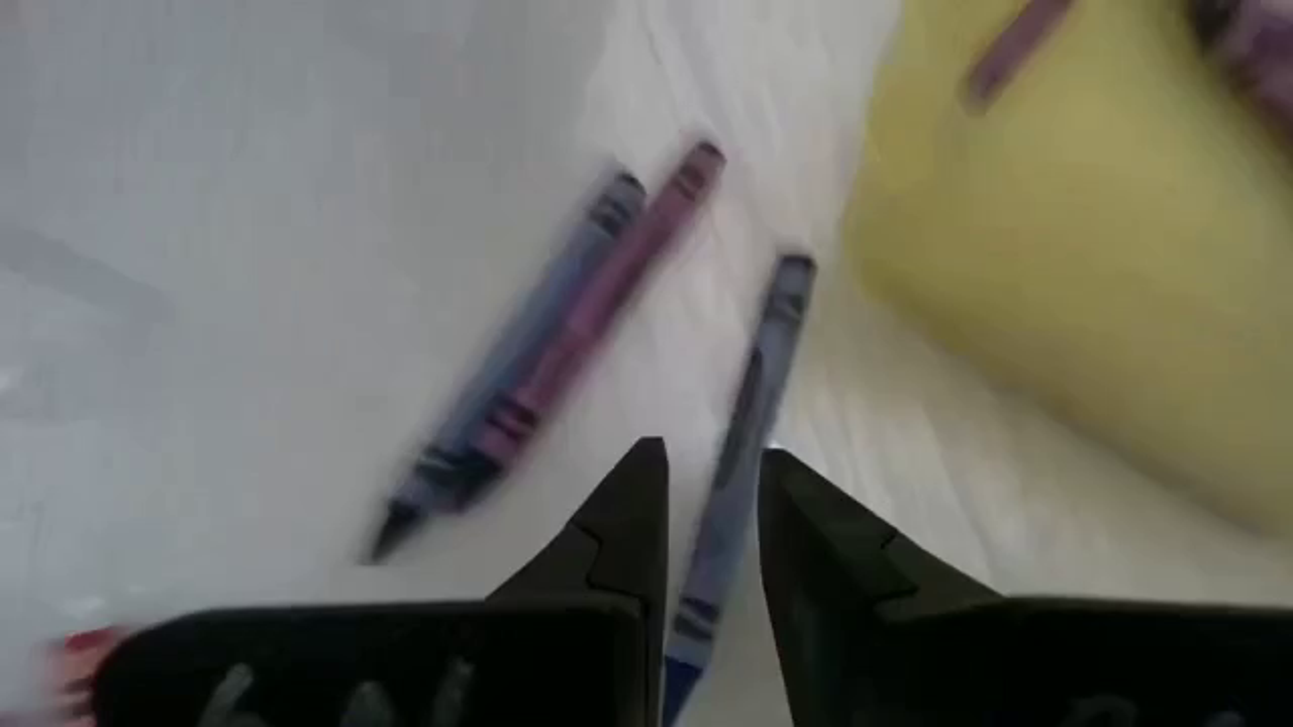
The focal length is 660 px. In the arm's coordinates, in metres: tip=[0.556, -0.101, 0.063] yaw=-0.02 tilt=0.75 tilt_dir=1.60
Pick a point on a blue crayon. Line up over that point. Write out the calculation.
Blue crayon: pixel (748, 406)
Spot straight below the gripper: (707, 514)
Error right in the image ~ 0.010 m
Error up in the image ~ 0.023 m
Image right, in the arm's axes = (cos(yaw), sin(yaw)) = (cos(-0.02), sin(-0.02)) = (1.000, -0.020)
Image up, in the arm's axes = (-sin(yaw), cos(yaw)) = (0.020, 1.000)
Move = error right * image right + error up * image up = 0.010 * (1.000, -0.020) + 0.023 * (0.020, 1.000) = (0.010, 0.023) m
New position = tip + move = (0.556, -0.101) + (0.010, 0.023) = (0.566, -0.078) m
Length of the move = sqrt(0.010**2 + 0.023**2) = 0.025 m
Lined up already (within 0.02 m)? 0.025 >= 0.02, so no
